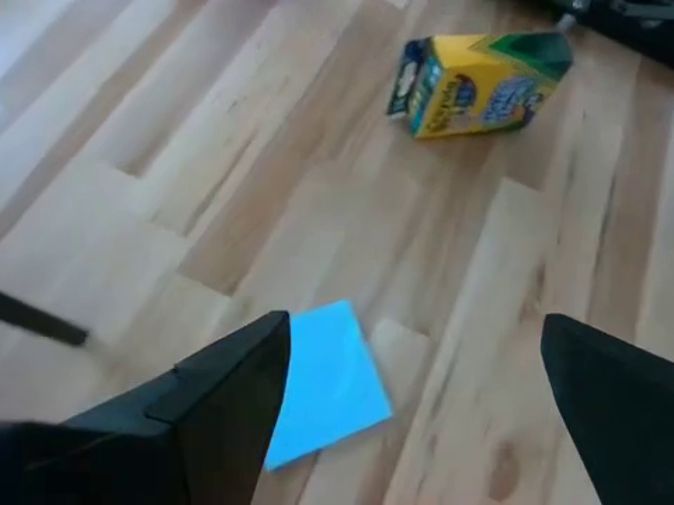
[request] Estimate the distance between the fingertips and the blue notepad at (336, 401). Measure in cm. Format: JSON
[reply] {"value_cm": 17.2}
